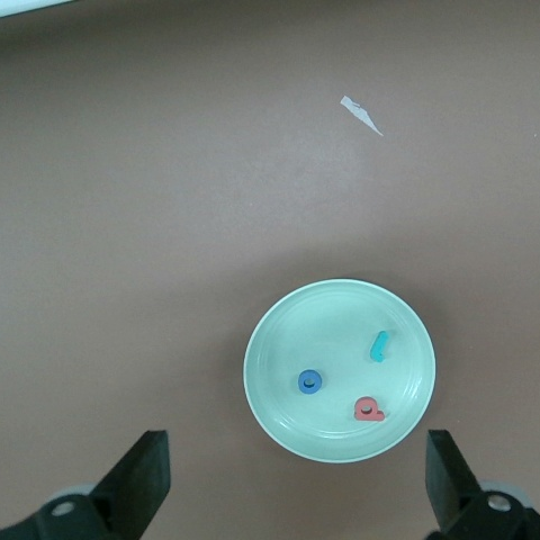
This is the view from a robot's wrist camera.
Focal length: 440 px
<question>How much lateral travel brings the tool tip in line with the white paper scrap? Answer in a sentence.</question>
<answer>It comes to 0.031 m to the right.</answer>
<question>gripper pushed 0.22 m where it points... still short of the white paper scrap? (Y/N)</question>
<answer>Y</answer>
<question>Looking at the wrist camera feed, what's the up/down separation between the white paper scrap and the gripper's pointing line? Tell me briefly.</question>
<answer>Approximately 0.213 m up.</answer>
